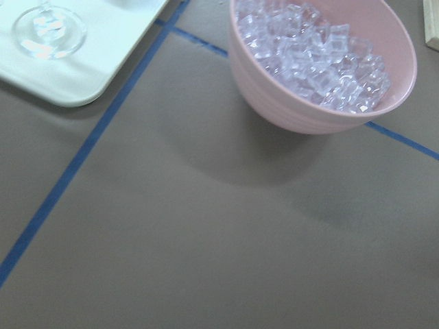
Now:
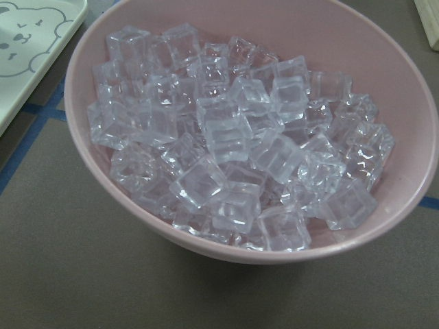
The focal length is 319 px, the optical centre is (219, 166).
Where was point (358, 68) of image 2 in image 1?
[378, 39]
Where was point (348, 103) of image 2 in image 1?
[368, 59]
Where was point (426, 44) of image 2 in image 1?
[424, 41]
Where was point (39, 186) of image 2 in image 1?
[166, 73]
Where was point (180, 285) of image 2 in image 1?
[250, 145]
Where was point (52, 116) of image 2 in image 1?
[172, 31]
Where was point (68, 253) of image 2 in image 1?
[186, 114]
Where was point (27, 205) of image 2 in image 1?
[160, 82]
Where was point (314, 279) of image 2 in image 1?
[325, 160]
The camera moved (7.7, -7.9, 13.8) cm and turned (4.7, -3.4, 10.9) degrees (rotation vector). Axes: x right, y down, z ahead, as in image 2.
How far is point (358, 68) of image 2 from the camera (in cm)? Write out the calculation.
Same point in image 1: (378, 39)
Lens distortion: small
Corrected for the turn = (378, 39) rotated by (-4.7, 3.4, -10.9) degrees = (372, 36)
Shift in y = 36 - 68 = -32 px
Pixels from centre = 36 - 166 = -130 px
Depth = (focal length * move down - pixels from centre * move ahead) / shift = (319 * (-7.9) - (-130) * 13.8) / (-32) = (-2520.1 - (-1794)) / (-32) = -726.1 / (-32) = 22.7 cm
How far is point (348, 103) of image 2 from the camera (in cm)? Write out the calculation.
Same point in image 1: (368, 59)
Lens distortion: small
Corrected for the turn = (368, 59) rotated by (-4.7, 3.4, -10.9) degrees = (366, 57)
Shift in y = 57 - 103 = -46 px
Pixels from centre = 57 - 166 = -109 px
Depth = (focal length * move down - pixels from centre * move ahead) / shift = (319 * (-7.9) - (-109) * 13.8) / (-46) = (-2520.1 - (-1504.2)) / (-46) = -1015.9 / (-46) = 22.1 cm
